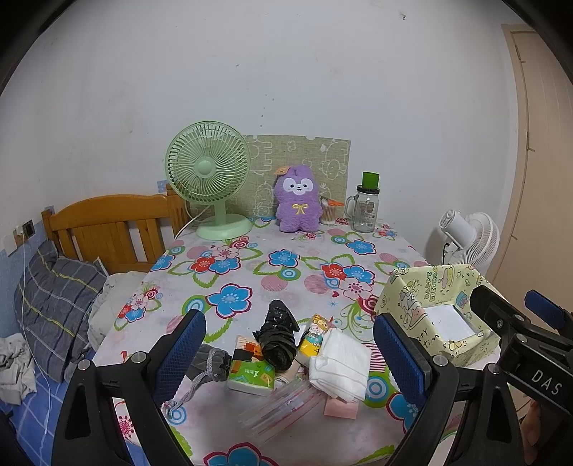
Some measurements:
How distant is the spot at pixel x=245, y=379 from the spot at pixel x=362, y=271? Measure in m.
Approximately 0.347 m.
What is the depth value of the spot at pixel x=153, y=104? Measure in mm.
532 mm.
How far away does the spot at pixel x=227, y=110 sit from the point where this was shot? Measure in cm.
The spot at pixel x=227, y=110 sits about 58.8 cm away.
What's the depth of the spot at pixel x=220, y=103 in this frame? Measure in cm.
Roughly 57.3 cm.
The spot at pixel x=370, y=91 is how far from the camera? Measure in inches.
It's about 22.7 in away.
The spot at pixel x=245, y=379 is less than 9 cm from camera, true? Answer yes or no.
no
